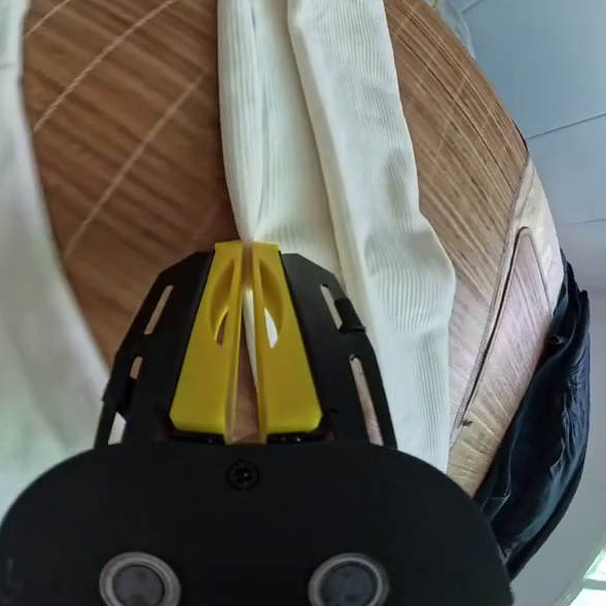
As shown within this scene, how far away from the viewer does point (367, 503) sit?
0.048 m

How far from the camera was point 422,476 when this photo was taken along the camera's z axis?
5.3cm

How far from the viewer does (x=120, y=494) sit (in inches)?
1.62

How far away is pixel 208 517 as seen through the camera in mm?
43

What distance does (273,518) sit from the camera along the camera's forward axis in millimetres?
45

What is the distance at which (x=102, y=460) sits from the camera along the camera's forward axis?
0.044 meters

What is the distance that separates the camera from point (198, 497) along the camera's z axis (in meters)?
0.045

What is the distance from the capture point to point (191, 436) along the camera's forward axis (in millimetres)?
62

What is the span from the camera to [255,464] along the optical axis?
0.169 feet
